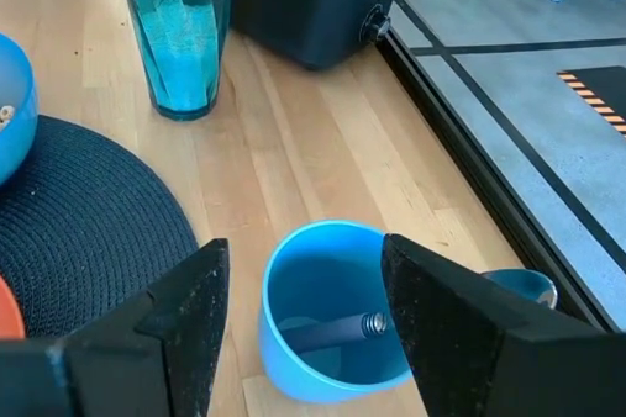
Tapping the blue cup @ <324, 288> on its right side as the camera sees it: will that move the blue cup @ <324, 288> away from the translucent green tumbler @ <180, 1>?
No.
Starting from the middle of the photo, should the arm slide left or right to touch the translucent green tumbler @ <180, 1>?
Left.
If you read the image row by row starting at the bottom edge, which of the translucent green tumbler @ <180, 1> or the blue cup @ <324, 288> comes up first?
The blue cup.
